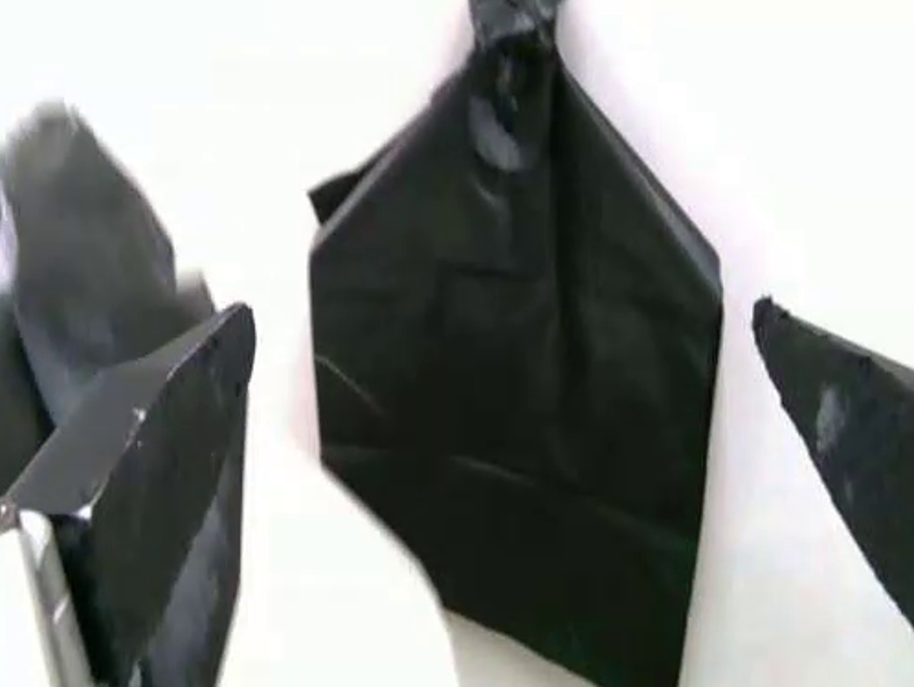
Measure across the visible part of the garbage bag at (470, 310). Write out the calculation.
Physical size ≈ 30.1 cm
Edges: (312, 310), (720, 310)
Size in the image = 720 − 312 = 408 px
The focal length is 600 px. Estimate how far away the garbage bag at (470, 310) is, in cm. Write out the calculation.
Depth = focal length × physical size ÷ size in the image = 600 × 30.1 ÷ 408 = 44.3 cm
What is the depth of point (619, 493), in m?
0.416
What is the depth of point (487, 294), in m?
0.429
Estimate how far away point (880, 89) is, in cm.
34.0
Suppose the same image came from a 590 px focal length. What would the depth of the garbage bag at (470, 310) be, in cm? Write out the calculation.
Depth = focal length × physical size ÷ size in the image = 590 × 30.1 ÷ 408 = 43.5 cm
